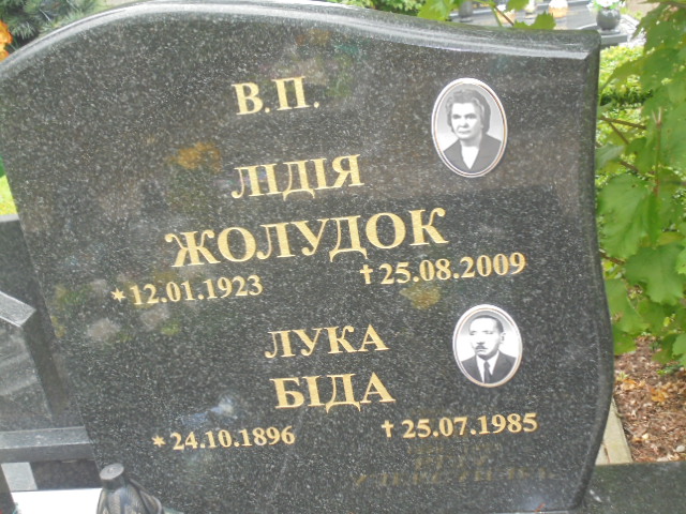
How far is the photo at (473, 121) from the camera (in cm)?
100.0
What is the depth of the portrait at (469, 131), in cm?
100.2
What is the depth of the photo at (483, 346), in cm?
110.0
